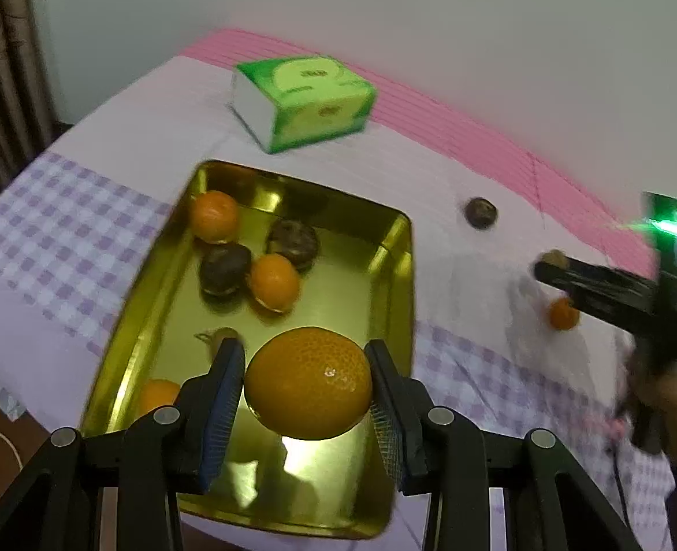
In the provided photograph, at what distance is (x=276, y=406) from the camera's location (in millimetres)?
96

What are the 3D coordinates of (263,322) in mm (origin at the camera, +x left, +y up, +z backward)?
(54, -35, -253)

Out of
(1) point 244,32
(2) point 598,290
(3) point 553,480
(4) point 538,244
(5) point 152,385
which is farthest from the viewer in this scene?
(1) point 244,32

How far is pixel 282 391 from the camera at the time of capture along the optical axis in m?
0.10

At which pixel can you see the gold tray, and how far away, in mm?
[395, 326], 258 mm

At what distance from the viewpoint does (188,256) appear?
25.9 centimetres

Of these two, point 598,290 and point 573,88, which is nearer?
point 598,290

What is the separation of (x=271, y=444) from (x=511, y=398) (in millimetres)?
207

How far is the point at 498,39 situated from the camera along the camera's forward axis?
40.1 centimetres

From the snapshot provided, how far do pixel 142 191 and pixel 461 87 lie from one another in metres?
0.48

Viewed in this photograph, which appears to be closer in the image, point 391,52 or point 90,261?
point 90,261

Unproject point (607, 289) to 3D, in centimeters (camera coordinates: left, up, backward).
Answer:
(-21.6, -1.5, -22.4)

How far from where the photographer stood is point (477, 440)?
72mm

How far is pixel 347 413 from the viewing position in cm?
9.8

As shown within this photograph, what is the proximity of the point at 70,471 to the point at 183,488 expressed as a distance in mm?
26

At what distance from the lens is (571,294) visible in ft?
0.80

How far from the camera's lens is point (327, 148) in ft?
1.23

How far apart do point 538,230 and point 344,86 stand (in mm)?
303
